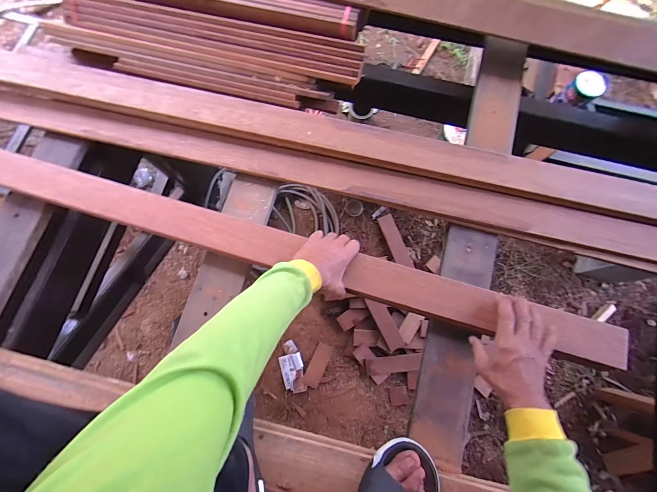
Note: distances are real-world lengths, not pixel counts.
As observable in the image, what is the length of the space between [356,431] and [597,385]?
3.298 ft

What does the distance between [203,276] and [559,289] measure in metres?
1.537

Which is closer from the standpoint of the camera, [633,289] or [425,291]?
[425,291]

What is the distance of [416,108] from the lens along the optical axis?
1.273 m

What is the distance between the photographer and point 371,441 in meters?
1.168

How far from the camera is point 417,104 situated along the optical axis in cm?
125.4

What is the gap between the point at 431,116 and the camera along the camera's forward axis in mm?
1252

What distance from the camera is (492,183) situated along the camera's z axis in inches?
22.36

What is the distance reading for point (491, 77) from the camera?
0.662m

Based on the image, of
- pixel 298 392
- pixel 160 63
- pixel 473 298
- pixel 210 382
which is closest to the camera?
pixel 210 382

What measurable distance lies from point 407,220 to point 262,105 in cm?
94.1

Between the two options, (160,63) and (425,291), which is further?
(160,63)

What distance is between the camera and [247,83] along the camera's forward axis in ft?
2.006

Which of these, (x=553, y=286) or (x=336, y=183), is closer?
(x=336, y=183)

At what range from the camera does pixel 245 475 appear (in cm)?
39.9

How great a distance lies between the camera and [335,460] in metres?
0.467

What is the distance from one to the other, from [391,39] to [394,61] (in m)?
0.161

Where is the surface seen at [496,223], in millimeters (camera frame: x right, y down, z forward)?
(319, -43, 570)

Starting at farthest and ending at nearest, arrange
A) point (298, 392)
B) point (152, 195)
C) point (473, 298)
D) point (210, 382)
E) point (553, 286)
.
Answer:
point (553, 286)
point (298, 392)
point (152, 195)
point (473, 298)
point (210, 382)

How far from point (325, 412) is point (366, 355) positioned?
268 mm

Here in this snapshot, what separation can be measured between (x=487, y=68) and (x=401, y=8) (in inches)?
9.06

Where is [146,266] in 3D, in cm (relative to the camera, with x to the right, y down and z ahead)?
(-64.9, 7.4, 107.1)

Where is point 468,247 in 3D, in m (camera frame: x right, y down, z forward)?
(0.265, 0.002, 0.570)
